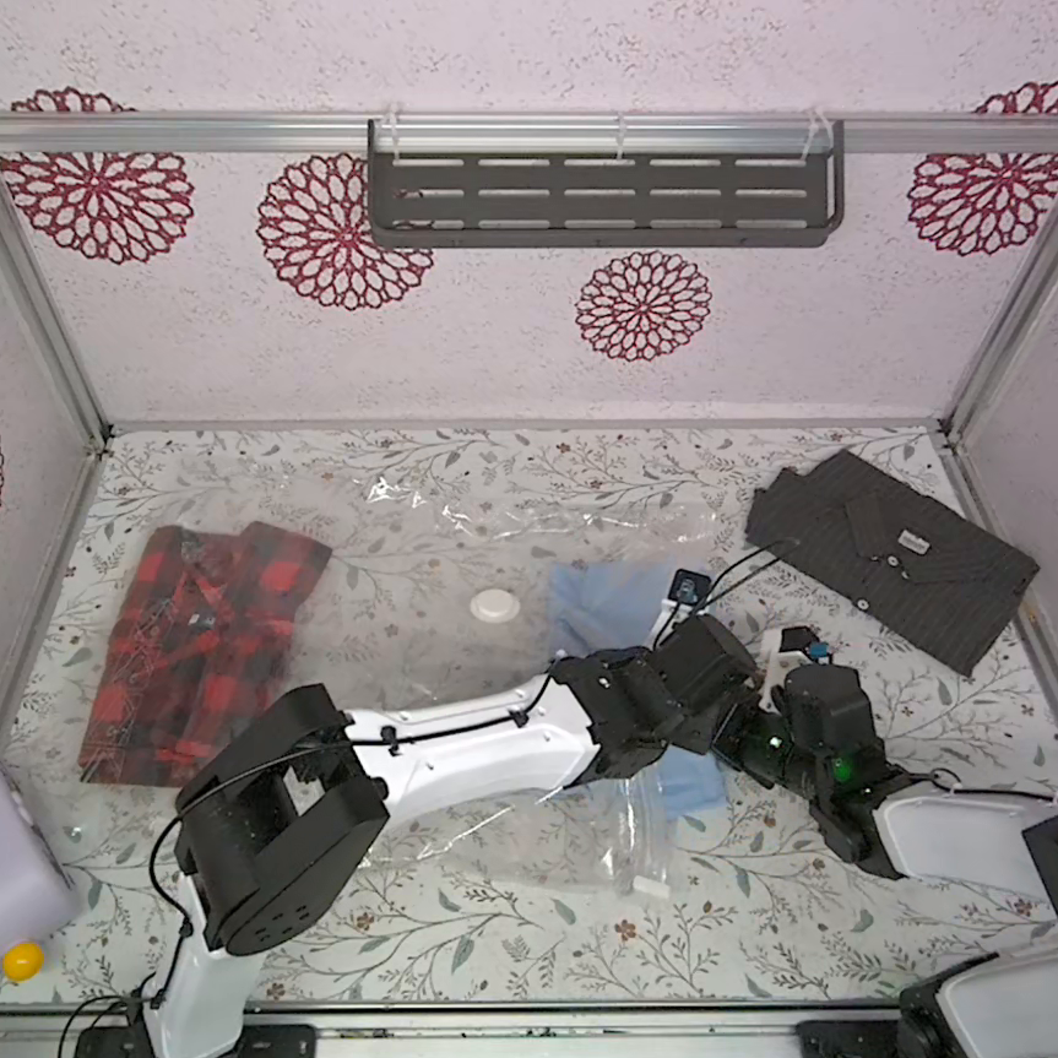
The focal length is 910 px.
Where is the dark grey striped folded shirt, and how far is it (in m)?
(873, 538), 1.095 m
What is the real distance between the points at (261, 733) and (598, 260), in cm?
77.0
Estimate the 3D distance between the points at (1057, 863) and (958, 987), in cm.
22.7
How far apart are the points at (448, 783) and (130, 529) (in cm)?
74.7
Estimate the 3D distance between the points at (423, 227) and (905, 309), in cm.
60.9
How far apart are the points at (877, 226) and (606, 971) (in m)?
0.854
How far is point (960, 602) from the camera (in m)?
1.030
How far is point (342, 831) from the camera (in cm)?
46.1
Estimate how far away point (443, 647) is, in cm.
102.9
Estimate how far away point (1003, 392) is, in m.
1.192
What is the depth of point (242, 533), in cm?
109.5
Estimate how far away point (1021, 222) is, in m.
1.052
